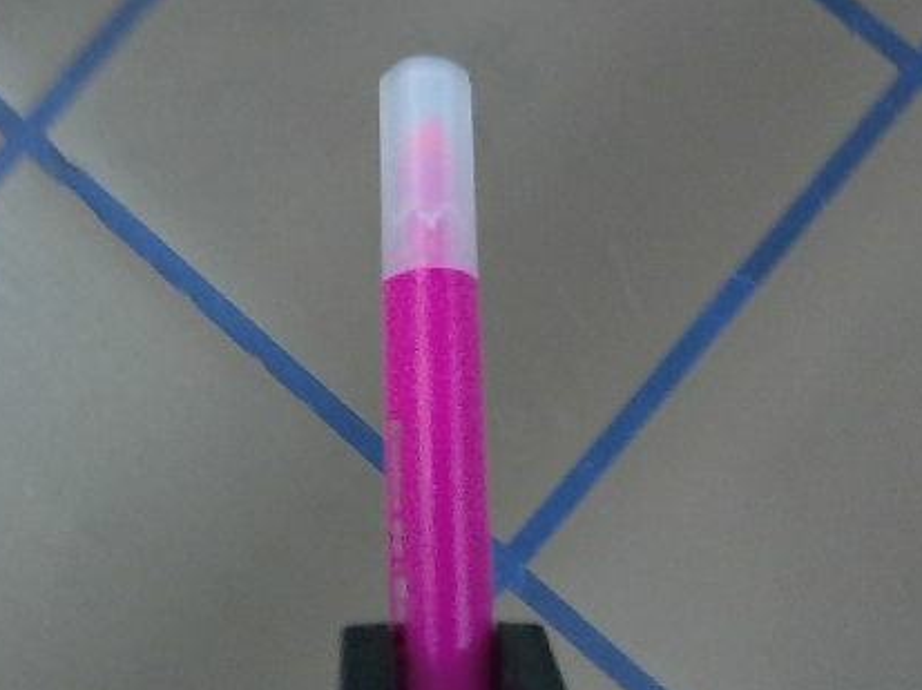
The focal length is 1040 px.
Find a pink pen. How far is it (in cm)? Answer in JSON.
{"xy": [443, 617], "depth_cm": 15.0}
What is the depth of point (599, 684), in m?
0.370
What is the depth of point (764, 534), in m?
0.373
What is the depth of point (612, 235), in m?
0.384
